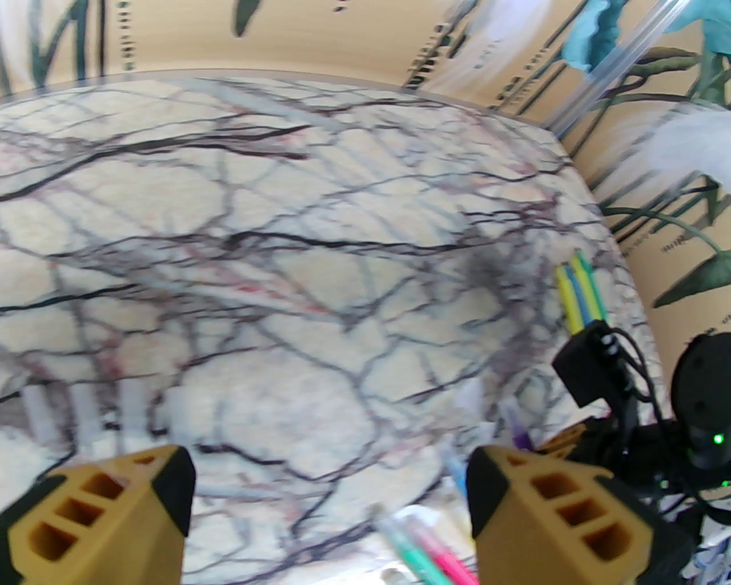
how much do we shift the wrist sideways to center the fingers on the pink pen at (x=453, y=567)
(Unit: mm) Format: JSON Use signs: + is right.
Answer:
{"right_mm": 97}
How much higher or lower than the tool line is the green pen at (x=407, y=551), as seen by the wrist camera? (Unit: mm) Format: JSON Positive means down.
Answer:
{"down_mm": 179}
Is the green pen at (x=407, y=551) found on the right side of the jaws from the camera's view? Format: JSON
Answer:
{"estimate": true}
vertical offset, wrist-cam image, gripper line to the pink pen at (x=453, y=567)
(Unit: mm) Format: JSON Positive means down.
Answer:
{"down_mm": 203}
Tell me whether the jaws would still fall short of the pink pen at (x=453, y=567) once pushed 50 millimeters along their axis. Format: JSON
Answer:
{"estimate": false}
